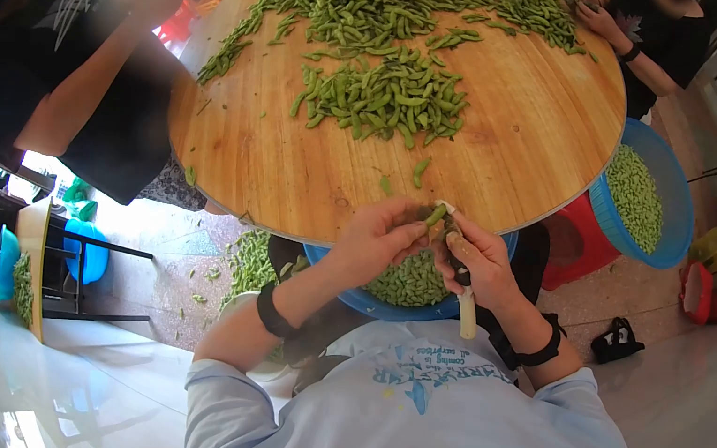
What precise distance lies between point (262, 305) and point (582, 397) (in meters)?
0.393

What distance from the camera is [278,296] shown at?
299mm

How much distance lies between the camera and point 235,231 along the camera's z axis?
1.280m

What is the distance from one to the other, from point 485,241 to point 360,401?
20.6 cm

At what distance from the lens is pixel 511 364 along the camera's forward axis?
1.137 feet

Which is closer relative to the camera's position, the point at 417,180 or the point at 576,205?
the point at 417,180

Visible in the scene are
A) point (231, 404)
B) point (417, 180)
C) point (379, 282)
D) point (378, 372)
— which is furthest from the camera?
point (379, 282)

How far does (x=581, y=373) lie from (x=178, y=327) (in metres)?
1.606

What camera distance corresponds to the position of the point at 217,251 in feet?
4.152

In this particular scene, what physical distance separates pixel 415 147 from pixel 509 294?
0.245 metres

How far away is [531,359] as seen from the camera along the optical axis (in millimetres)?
305

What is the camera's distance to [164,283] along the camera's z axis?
51.04 inches

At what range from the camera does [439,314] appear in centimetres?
44.8

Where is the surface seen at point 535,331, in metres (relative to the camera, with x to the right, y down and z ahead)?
(0.212, 0.129, 0.281)

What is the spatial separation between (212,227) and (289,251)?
92.5cm

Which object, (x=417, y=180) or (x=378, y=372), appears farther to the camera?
(x=417, y=180)

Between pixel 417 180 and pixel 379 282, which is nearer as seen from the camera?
pixel 417 180

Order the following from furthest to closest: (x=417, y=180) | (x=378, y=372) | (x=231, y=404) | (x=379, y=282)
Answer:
(x=379, y=282)
(x=417, y=180)
(x=378, y=372)
(x=231, y=404)

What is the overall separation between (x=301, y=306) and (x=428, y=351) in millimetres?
169

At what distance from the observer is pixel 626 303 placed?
2.776 ft

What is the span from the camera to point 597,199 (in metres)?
0.510

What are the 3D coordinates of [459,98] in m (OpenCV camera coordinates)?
(0.155, -0.199, 0.403)

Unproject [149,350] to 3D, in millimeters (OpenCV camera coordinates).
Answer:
(-1217, 695, 1208)
